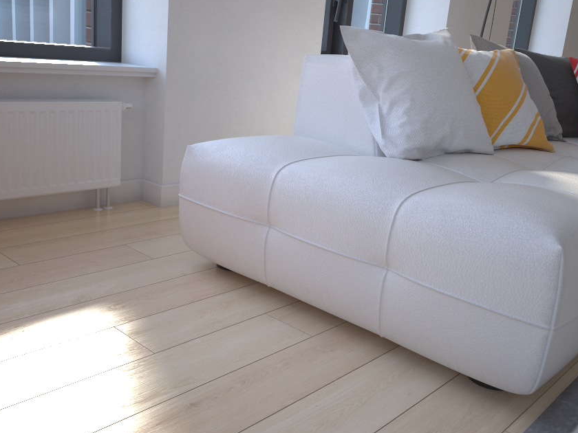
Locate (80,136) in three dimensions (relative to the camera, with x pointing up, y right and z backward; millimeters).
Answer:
(317, -821, -2421)

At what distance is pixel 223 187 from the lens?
1854 mm

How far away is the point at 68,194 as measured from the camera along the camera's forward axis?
2544 millimetres

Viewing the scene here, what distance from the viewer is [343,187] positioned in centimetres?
159

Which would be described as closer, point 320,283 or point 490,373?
point 490,373

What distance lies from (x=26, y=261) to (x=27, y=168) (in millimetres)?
472

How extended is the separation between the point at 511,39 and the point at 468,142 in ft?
14.6

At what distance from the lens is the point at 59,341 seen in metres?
1.50

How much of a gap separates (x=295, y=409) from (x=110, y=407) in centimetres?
38

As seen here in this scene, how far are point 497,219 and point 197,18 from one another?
178 cm

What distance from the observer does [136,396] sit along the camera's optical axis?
130 cm

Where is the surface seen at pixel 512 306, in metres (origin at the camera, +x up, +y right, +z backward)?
(-0.19, 0.47, -1.28)

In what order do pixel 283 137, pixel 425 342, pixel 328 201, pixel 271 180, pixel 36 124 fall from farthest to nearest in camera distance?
pixel 36 124 → pixel 283 137 → pixel 271 180 → pixel 328 201 → pixel 425 342

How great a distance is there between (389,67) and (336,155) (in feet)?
1.16

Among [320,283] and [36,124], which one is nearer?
[320,283]

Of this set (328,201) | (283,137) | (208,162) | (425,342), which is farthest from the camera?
(283,137)

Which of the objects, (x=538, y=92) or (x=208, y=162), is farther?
(x=538, y=92)

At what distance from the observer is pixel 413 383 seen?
145cm

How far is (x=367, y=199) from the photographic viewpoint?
1.53 m

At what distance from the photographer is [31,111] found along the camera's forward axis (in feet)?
7.38

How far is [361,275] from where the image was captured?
155cm

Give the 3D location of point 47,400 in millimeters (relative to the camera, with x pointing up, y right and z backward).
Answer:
(-377, -493, -1261)

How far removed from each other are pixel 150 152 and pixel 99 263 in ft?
2.81
